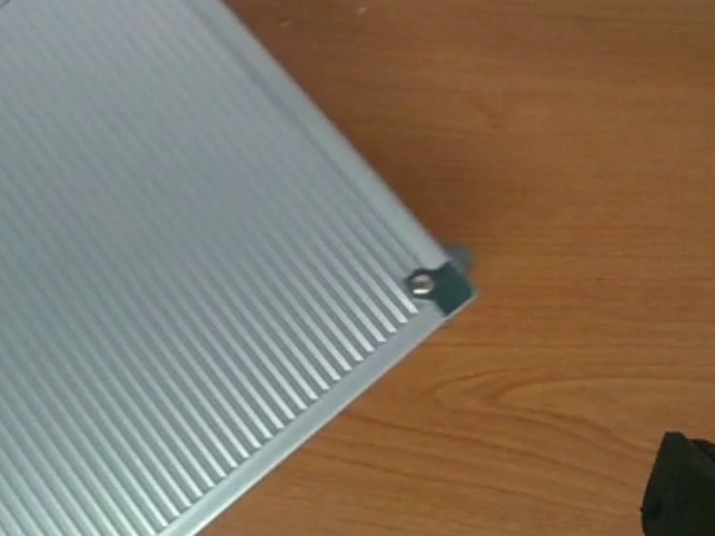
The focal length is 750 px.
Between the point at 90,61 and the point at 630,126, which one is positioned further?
the point at 630,126

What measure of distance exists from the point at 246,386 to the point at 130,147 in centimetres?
9.3

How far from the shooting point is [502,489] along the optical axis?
31.4 centimetres

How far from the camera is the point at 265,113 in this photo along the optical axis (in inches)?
10.33

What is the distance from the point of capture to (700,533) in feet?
0.290

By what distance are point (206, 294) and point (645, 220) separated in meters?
0.193

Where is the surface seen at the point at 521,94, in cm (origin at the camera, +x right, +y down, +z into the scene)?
(7.3, -7.8, 33.5)

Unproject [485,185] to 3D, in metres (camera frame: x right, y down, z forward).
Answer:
(0.055, -0.036, 0.329)

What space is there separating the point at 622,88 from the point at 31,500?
0.954ft

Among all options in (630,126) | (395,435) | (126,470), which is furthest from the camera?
(630,126)

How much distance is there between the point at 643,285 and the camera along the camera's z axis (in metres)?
0.327

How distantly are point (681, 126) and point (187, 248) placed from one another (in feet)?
0.736

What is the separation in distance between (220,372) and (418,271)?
0.075 metres

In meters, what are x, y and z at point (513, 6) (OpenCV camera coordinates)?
(0.071, -0.120, 0.340)

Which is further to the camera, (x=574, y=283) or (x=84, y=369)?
(x=574, y=283)

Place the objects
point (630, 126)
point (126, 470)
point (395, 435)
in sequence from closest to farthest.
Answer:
point (126, 470)
point (395, 435)
point (630, 126)

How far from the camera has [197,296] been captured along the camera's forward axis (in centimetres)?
25.4

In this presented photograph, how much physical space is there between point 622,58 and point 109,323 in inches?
9.82

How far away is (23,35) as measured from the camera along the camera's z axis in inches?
10.32

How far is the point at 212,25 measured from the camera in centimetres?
26.6

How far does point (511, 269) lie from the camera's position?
0.325m

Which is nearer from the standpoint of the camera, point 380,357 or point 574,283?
point 380,357

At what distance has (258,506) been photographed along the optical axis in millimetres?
308
